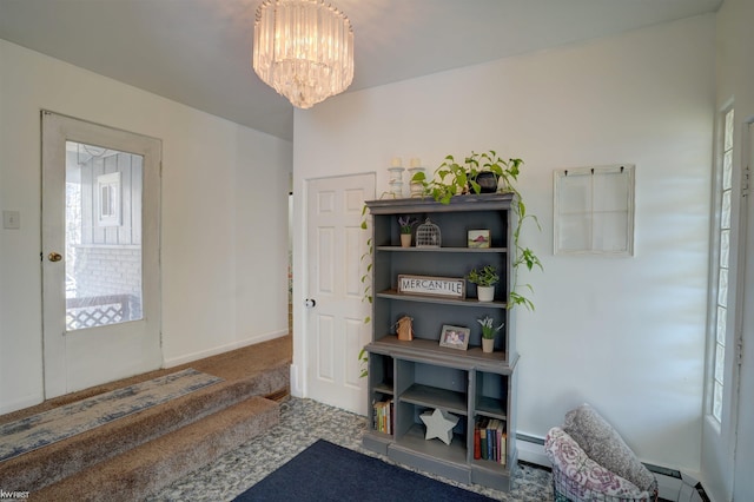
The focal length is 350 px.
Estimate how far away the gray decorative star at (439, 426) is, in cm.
237.1
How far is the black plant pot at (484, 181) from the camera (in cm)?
220.5
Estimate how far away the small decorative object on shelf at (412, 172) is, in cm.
250.0
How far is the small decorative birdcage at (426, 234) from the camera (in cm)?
248.0
